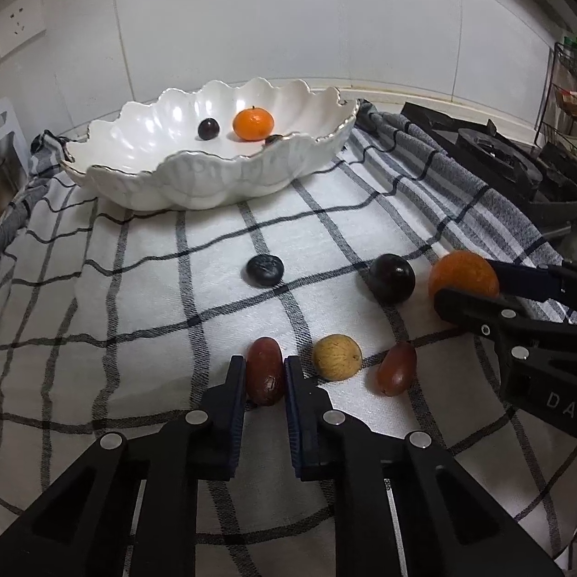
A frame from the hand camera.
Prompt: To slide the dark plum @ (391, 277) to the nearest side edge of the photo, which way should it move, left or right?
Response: right

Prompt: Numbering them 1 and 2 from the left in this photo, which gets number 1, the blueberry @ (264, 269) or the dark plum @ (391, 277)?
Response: the blueberry

